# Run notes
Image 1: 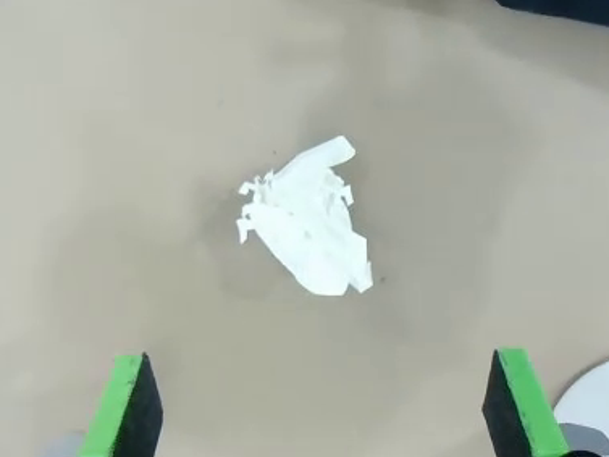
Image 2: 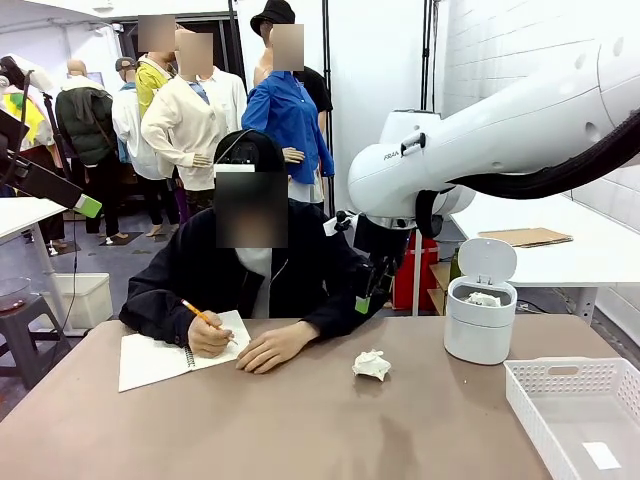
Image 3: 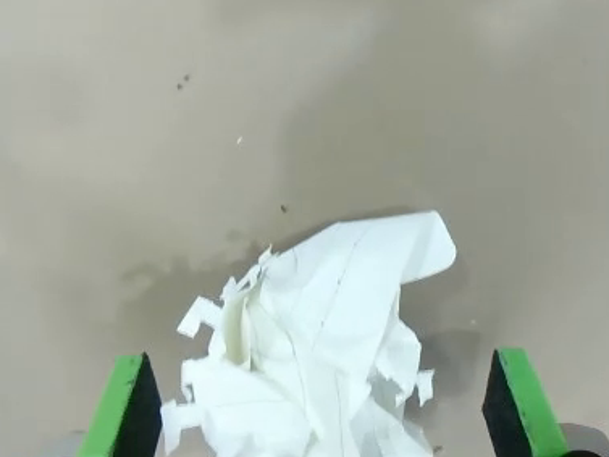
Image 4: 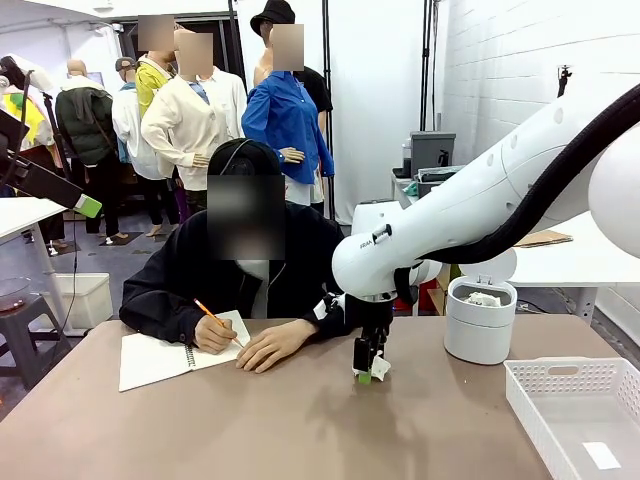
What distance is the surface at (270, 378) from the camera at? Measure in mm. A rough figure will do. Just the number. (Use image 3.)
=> 117
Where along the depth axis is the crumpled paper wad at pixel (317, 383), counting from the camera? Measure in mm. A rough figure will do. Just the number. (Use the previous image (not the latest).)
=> 116
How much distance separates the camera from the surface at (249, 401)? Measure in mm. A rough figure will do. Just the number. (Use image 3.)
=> 115
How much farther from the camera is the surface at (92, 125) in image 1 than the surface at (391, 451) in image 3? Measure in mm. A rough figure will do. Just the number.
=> 179
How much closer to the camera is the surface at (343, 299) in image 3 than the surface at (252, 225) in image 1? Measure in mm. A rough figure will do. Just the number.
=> 172
